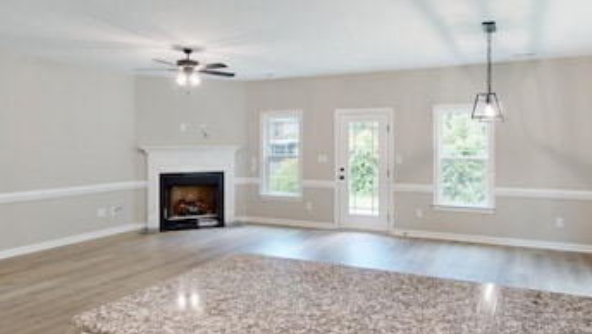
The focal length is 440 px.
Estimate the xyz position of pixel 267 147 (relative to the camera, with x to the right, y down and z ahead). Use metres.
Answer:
(-0.44, -0.37, 7.80)

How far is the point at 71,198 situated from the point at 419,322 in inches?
247

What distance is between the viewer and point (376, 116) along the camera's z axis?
675 cm

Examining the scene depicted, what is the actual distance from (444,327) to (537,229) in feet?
17.4

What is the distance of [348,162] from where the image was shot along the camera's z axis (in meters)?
7.08

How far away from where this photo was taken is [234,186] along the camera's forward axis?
7902mm

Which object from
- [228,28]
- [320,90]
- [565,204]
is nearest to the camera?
[228,28]

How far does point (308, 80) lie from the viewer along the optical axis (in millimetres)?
7260

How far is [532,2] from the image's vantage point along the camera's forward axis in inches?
125

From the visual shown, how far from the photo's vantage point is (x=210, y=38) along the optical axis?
15.3 feet

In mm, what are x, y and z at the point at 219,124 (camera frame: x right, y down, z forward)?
(-1260, -748, 7724)

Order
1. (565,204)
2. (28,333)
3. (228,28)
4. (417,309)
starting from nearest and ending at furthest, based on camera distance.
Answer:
(417,309), (28,333), (228,28), (565,204)

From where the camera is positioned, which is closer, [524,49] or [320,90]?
[524,49]

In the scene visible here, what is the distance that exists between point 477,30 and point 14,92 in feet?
18.2

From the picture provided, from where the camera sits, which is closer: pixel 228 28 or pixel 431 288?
pixel 431 288

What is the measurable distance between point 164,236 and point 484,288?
597 centimetres

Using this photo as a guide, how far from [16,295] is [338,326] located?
422 centimetres

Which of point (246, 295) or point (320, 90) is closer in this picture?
point (246, 295)

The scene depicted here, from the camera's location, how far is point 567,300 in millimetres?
1404

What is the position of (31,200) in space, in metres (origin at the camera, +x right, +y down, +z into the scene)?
(-3.32, 0.41, 6.08)

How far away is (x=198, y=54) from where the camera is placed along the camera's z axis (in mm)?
5504

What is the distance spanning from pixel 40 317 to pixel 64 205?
285 cm

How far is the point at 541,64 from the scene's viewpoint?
5.50 metres
